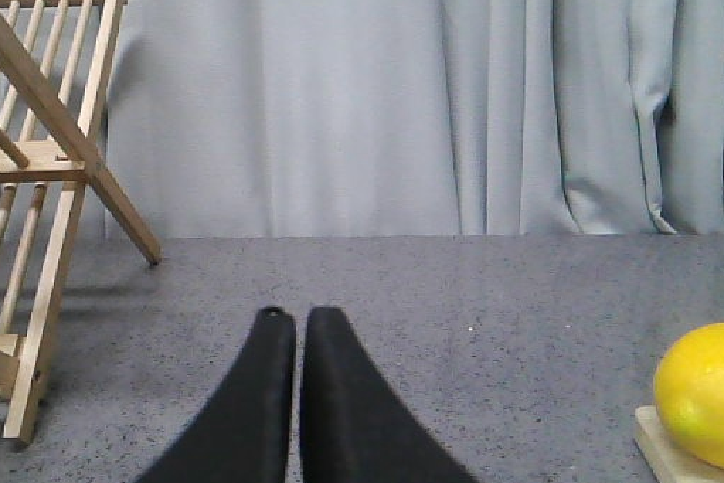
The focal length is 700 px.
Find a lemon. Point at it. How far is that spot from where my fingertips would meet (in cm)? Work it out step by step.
Where the fingertips would meet: at (298, 356), depth ~ 11.6 cm
Lemon: at (704, 374), depth ~ 33.2 cm
Forward = object depth - fingertip depth = 33.2 - 11.6 = 21.6 cm
Right of the fingertips ~ 19.1 cm
Down from the fingertips ~ 6.9 cm
Total distance = sqrt(forward**2 + right**2 + down**2) = sqrt(21.6**2 + 19.1**2 + 6.9**2) = 29.6 cm
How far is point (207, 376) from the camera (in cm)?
48.2
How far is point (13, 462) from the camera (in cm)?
40.5
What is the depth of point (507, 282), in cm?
60.5
